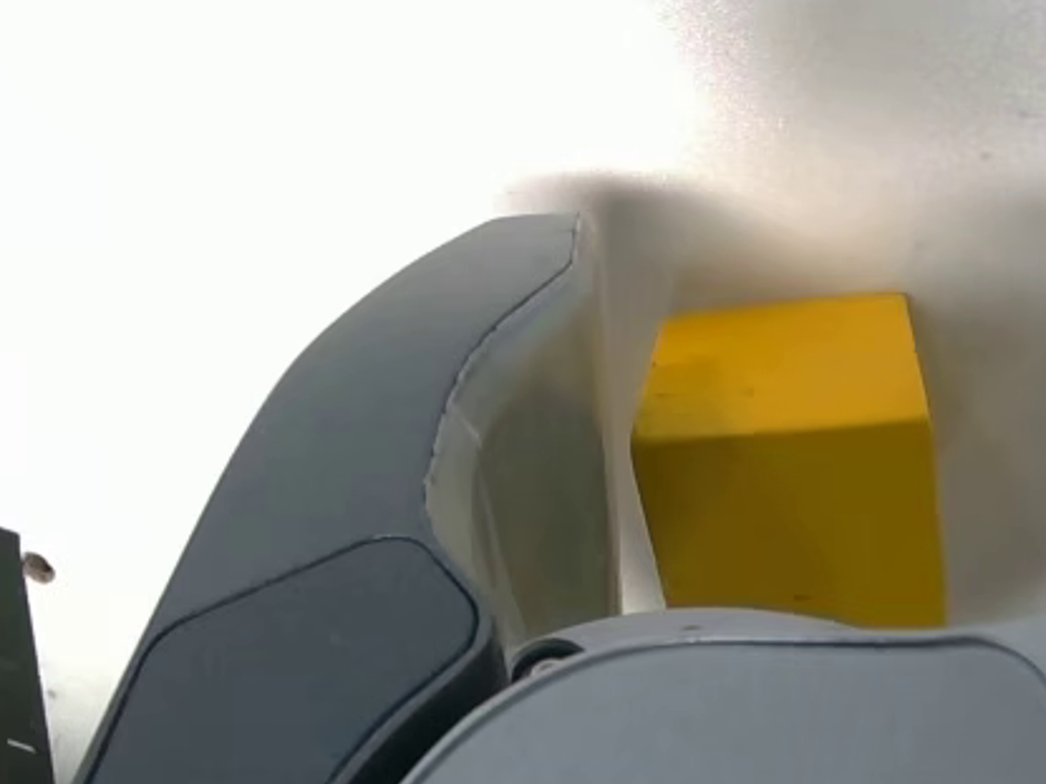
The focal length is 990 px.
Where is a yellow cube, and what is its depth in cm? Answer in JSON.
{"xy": [797, 465], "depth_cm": 12.9}
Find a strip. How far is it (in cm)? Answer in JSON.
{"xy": [1, 676], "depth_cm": 25.7}
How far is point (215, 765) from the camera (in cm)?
6.3
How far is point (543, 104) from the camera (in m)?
0.158
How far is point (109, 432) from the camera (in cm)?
20.9
